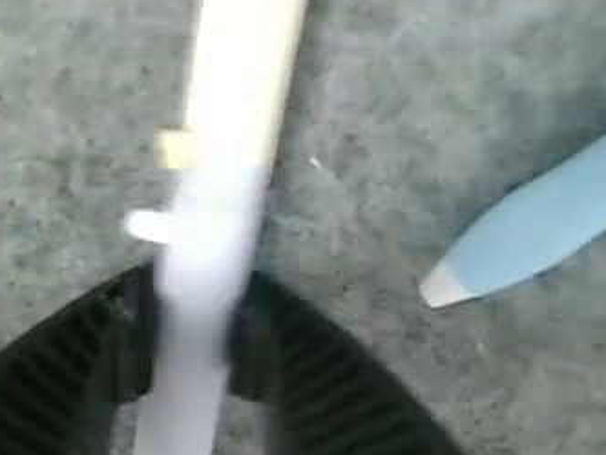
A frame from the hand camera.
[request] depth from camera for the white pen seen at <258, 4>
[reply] About 9.3 cm.
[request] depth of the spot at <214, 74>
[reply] About 9.9 cm.
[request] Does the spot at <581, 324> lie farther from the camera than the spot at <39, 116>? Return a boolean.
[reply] True
